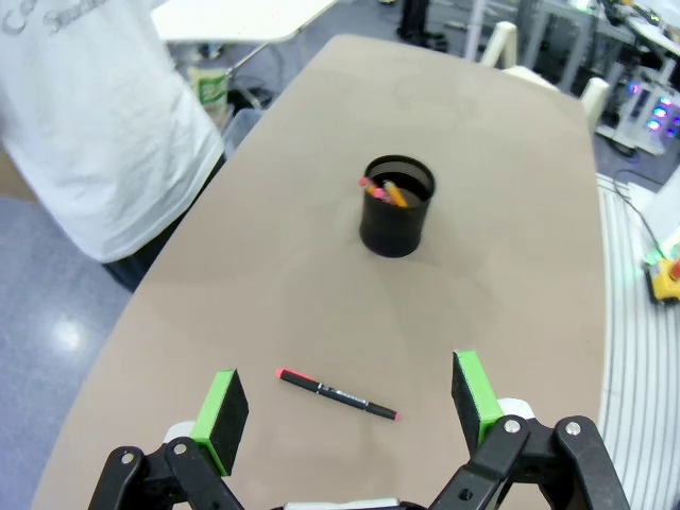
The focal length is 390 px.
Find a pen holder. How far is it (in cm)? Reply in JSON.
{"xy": [390, 228], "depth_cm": 44.0}
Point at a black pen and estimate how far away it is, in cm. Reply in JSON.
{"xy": [284, 374], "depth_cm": 39.8}
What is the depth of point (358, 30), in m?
2.717
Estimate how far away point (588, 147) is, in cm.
62.3
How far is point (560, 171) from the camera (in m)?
0.581
